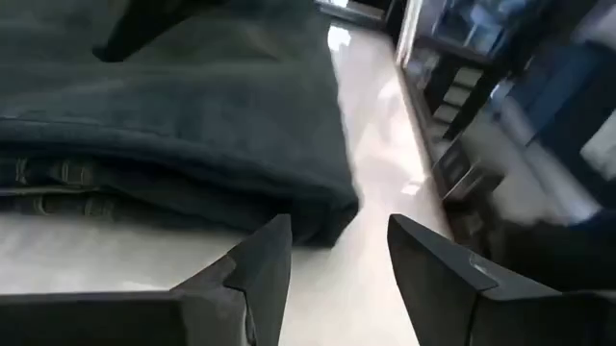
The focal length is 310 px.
Question: Checking: how far is the spot at pixel [384, 240] from my camera right now (m)? Roughly is fine. Digits only.
Answer: 0.22

Question: nearer the camera? the spot at pixel [390, 89] or the spot at pixel [380, 199]
Answer: spot at pixel [380, 199]

Question: Tell me how far into the scene the spot at pixel [346, 263] sits, measured from the camera. In m, please. Roughly is fine. Digits only.
Answer: 0.20

